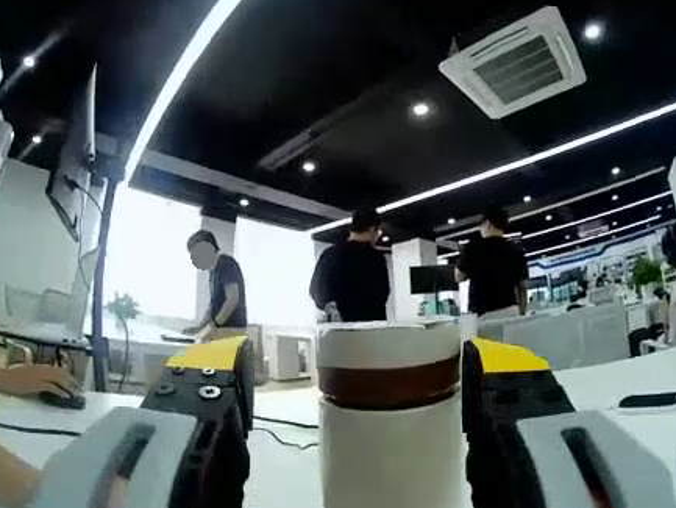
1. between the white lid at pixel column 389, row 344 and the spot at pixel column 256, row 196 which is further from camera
spot at pixel column 256, row 196
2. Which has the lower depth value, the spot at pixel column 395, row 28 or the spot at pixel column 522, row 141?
spot at pixel column 395, row 28
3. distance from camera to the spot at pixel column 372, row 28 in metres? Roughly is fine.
2.0
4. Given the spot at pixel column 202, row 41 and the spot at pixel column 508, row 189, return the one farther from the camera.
spot at pixel column 508, row 189
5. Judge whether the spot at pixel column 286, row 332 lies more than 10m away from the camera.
No.
